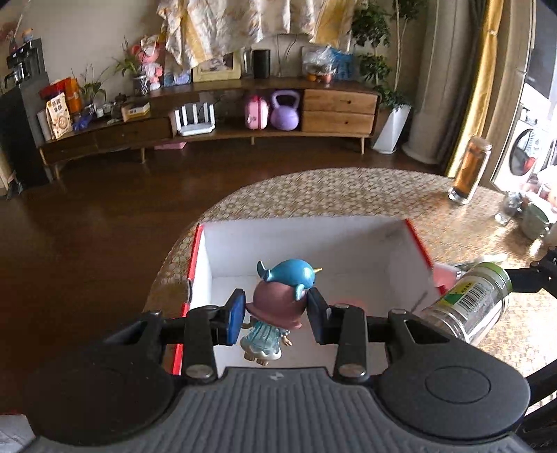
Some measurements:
Input: Report the point-to-point distance between the round table @ (334,190) and the long sideboard @ (209,115). Use a full sentence.
Output: The vector from the round table @ (334,190) to the long sideboard @ (209,115) has a length of 1.36 m.
Input: In this picture, how far from the camera is the long sideboard @ (209,115)? Tell me briefly.
Output: The depth of the long sideboard @ (209,115) is 1.58 m.
Input: What distance separates the surface at (143,200) from the camera? Use a full sentence.
Output: From where the picture was taken, the surface at (143,200) is about 1.34 m away.
Input: How much distance lies between the white-lined box @ (348,244) and the surface at (493,202), point to point? Use a full sentence.
Output: From the white-lined box @ (348,244) to the surface at (493,202) it is 0.59 m.
Input: Okay, the surface at (331,286) versus the round table @ (334,190): which one's closer to the camera? Use a full sentence.
Output: Of the surface at (331,286) and the round table @ (334,190), the one in front from the camera's view is the surface at (331,286).
Input: Going by depth from the camera, is the white-lined box @ (348,244) the nearer one relative to the surface at (235,147)? Yes or no?
Output: yes
Input: In the actual world, the surface at (331,286) is how far from the surface at (90,150)? Use a full sentence.
Output: The surface at (331,286) and the surface at (90,150) sit about 1.87 m from each other.
Input: Out of the surface at (358,102) and the surface at (493,202), which one is the farther away? Use a full sentence.
Output: Checking the surface at (358,102) against the surface at (493,202), the farther from the camera turns out to be the surface at (358,102).
